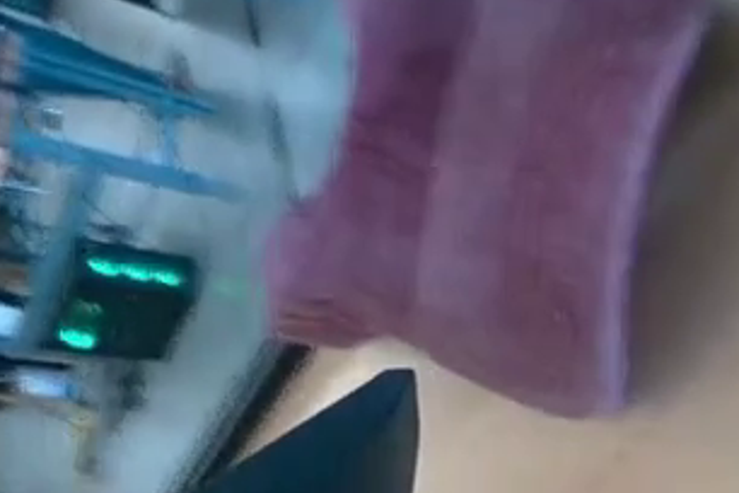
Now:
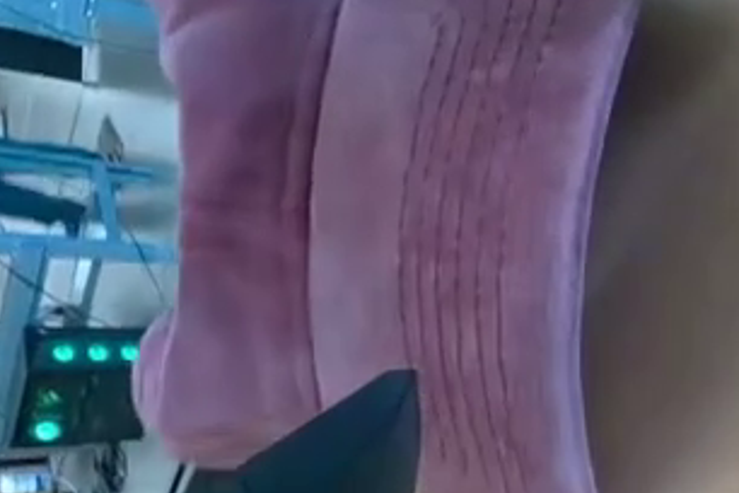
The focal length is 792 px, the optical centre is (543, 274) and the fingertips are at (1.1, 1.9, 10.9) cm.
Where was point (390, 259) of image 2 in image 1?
[502, 174]
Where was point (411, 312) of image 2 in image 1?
[514, 215]
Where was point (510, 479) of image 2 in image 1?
[559, 342]
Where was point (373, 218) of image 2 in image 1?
[490, 142]
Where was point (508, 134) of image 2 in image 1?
[603, 96]
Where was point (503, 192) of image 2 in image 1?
[593, 134]
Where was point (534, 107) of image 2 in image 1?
[626, 80]
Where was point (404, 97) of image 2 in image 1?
[529, 60]
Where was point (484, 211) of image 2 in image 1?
[578, 145]
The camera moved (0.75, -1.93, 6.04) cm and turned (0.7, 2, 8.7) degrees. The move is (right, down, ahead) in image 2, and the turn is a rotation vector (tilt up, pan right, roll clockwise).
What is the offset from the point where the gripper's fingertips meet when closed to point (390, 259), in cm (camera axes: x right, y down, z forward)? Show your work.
Match in image 1: (502, 174)
Lens distortion: small
Corrected for the turn = (502, 174) rotated by (-0.7, -2, -8.7) degrees = (460, 193)
Shift in x = 460 − 390 = 70 px
Pixels from centre = 460 − 543 = -83 px
Depth = (focal length × move right − pixels from centre × move ahead) ÷ shift = (792 × 0.75 − (-83) × 6.04) ÷ 70 = (594 − (-501.32)) ÷ 70 = 1095.32 ÷ 70 = 15.6 cm
Right of the camera = (x − centre x) × depth ÷ focal length = (390 − 543) × 15.6 ÷ 792 = -3.0 cm
Down from the camera = (y − centre y) × depth ÷ focal length = (259 − 274) × 15.6 ÷ 792 = -0.3 cm
Offset = (right, down, depth) − fingertips = (-3.0, -0.3, 15.6) − (1.1, 1.9, 10.9) = (-4.1, -2.2, 4.7) cm
Between the fingers? no
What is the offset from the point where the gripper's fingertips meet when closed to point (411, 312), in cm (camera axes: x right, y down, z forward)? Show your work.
Match in image 1: (514, 215)
Lens distortion: small
Corrected for the turn = (514, 215) rotated by (-0.7, -2, -8.7) degrees = (479, 232)
Shift in y = 232 − 312 = -80 px
Pixels from centre = 232 − 274 = -42 px
Depth = (focal length × move down − pixels from centre × move ahead) ÷ shift = (792 × (-1.93) − (-42) × 6.04) ÷ (-80) = (-1528.56 − (-253.68)) ÷ (-80) = -1274.88 ÷ (-80) = 15.9 cm
Right of the camera = (x − centre x) × depth ÷ focal length = (411 − 543) × 15.9 ÷ 792 = -2.7 cm
Down from the camera = (y − centre y) × depth ÷ focal length = (312 − 274) × 15.9 ÷ 792 = 0.8 cm
Offset = (right, down, depth) − fingertips = (-2.7, 0.8, 15.9) − (1.1, 1.9, 10.9) = (-3.8, -1.1, 5.0) cm
Between the fingers? no
